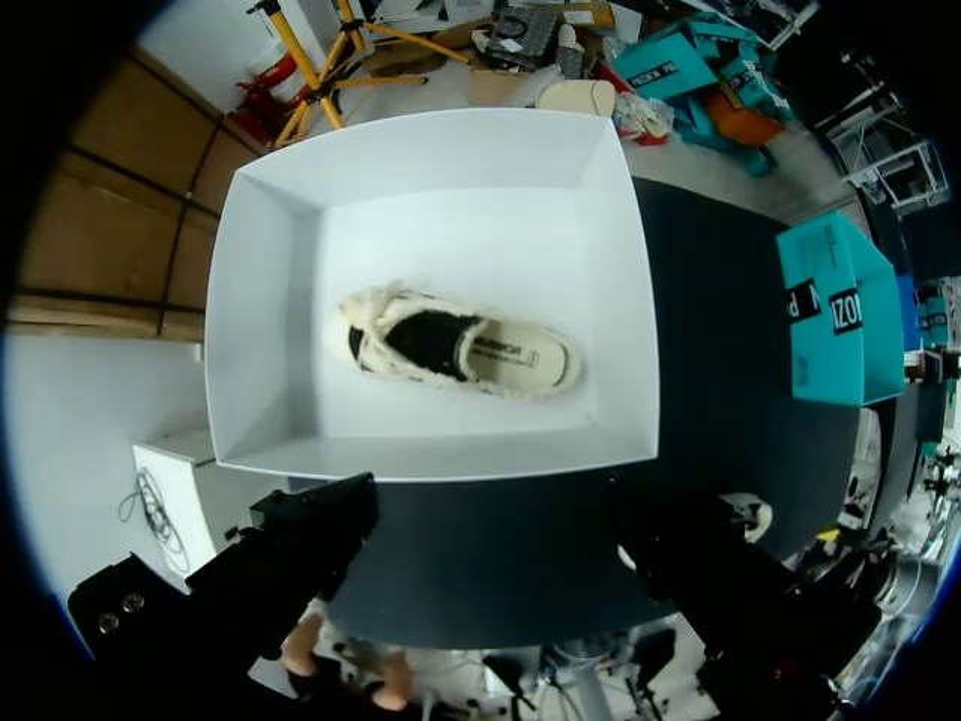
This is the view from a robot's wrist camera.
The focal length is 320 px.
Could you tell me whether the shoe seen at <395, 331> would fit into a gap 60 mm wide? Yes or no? no
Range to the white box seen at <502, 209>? 341 mm
